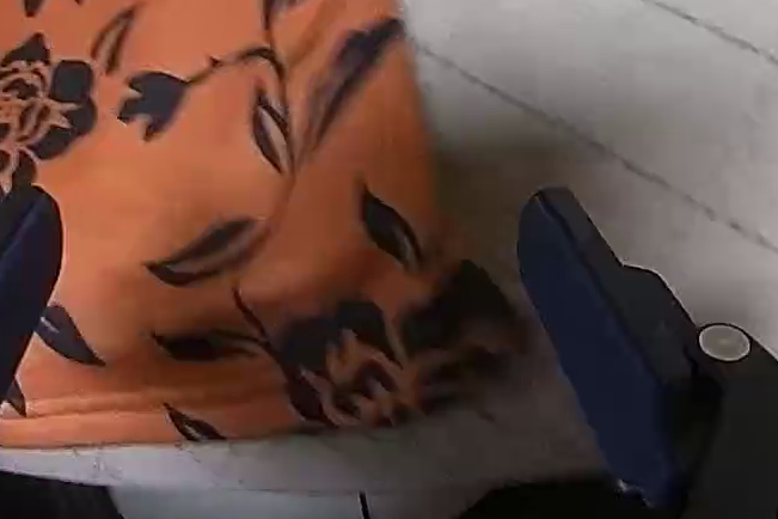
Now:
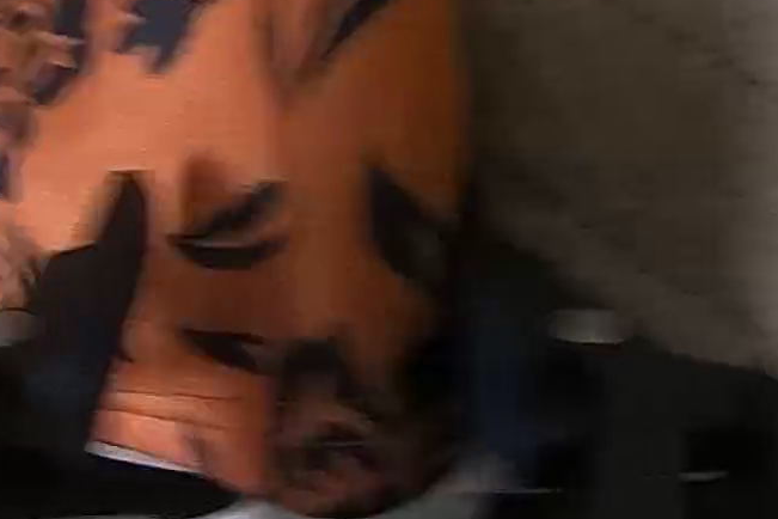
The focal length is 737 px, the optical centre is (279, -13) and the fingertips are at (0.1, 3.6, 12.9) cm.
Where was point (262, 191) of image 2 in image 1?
[232, 227]
